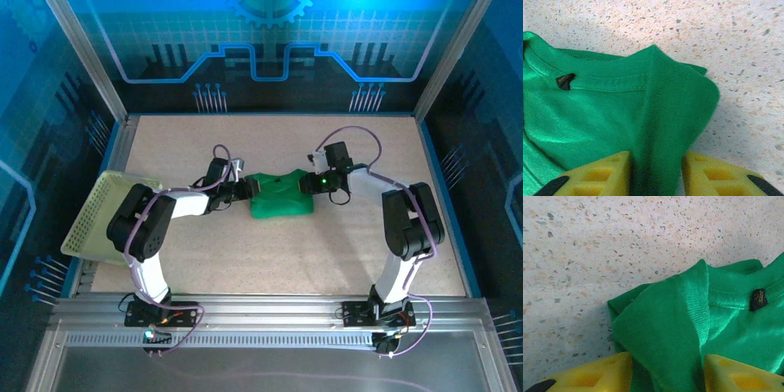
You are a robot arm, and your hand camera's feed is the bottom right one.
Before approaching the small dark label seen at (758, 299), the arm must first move 0.073 m to the right and 0.006 m up.
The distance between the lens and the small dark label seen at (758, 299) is 0.144 m.
